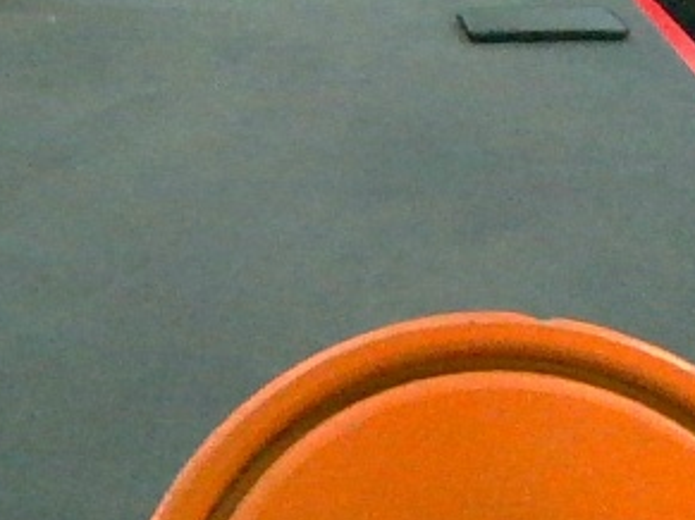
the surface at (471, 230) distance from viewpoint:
25.5 in
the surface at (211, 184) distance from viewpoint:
27.4 in
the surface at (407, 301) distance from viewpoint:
22.1 in
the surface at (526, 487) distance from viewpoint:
2.7 in
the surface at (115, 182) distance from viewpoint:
27.4 in
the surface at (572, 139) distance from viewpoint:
31.1 in
